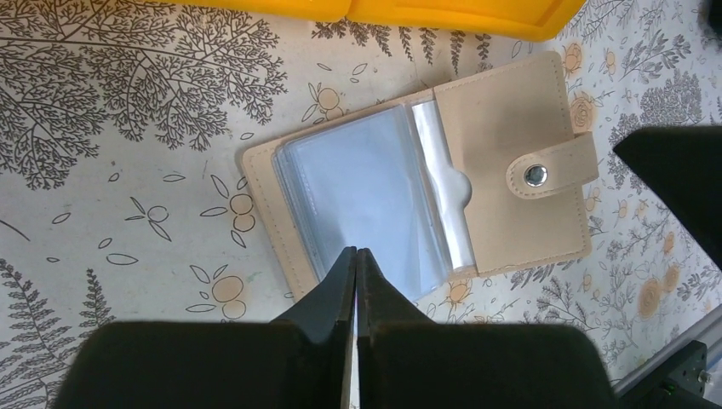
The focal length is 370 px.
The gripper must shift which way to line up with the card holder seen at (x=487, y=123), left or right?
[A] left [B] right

[B]

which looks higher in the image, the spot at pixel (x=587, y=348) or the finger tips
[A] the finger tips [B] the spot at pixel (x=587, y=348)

[A]

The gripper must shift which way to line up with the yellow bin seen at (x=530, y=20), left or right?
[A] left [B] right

[B]

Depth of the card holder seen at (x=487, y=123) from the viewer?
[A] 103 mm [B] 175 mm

[B]

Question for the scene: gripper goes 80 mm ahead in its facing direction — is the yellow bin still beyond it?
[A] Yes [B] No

[A]

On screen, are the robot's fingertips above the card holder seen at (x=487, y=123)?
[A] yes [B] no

[B]

